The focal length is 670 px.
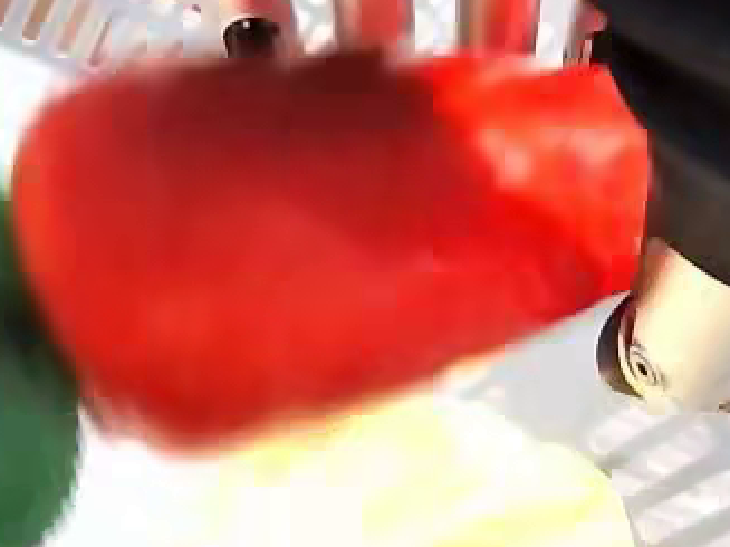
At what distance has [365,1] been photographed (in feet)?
0.50

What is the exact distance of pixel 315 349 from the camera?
124 millimetres

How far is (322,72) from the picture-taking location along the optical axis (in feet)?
0.43

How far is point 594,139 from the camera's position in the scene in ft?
0.41

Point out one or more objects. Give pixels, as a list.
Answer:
- orange carrot [324,237]

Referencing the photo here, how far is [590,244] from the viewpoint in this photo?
12.3 centimetres

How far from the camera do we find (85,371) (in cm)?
13.2

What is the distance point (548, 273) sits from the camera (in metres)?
0.12
